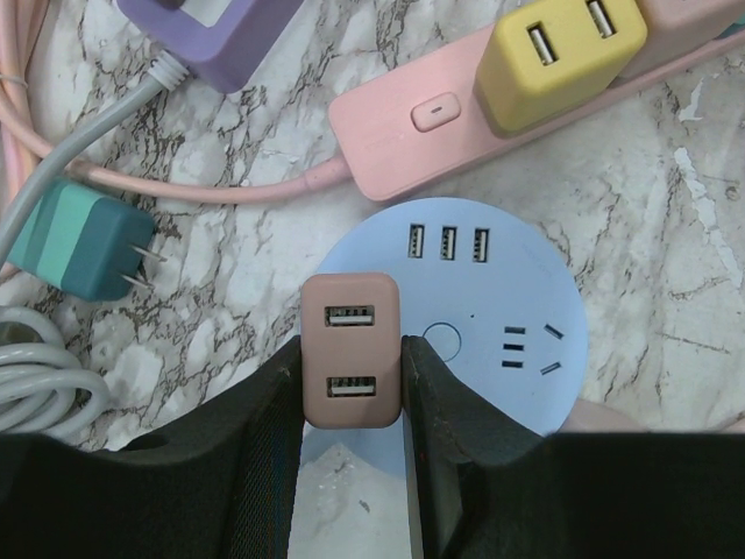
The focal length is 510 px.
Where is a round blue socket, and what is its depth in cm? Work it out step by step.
Position in the image: (490, 299)
Opposite edges: (378, 213), (584, 370)
Span in pixels = sqrt((584 - 378)**2 + (370 - 213)**2) = 259 px
Actual span ~ 9.5 cm
Distance = focal length * actual span / span in pixels = 510 * 9.5 / 259 = 18.7 cm
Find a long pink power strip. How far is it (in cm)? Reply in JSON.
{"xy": [414, 134], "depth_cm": 18.9}
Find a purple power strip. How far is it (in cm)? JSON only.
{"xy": [222, 49], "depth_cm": 19.2}
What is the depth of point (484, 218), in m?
0.19
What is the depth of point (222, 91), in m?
0.22
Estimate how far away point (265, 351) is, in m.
0.22
